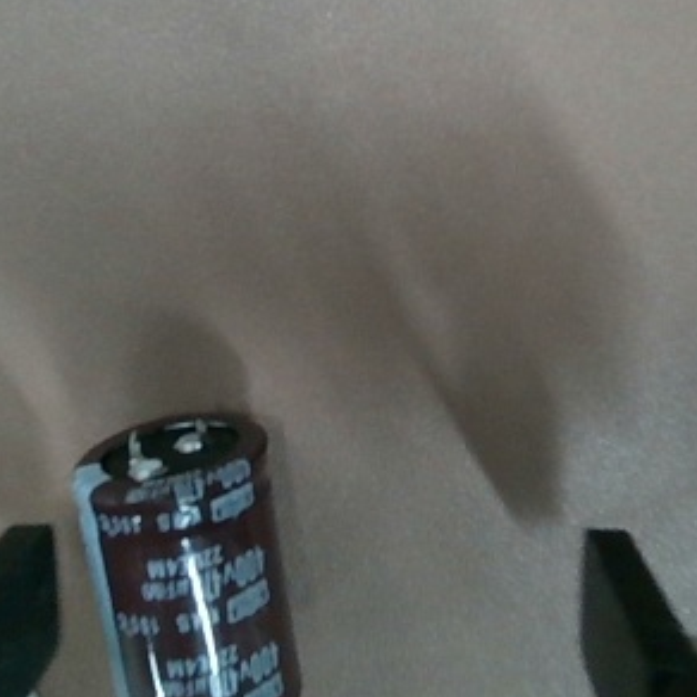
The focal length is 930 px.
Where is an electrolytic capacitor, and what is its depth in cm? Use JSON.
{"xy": [194, 583], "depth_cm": 13.6}
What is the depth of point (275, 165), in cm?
15.1
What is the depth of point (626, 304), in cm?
15.6
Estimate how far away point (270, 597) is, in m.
0.143
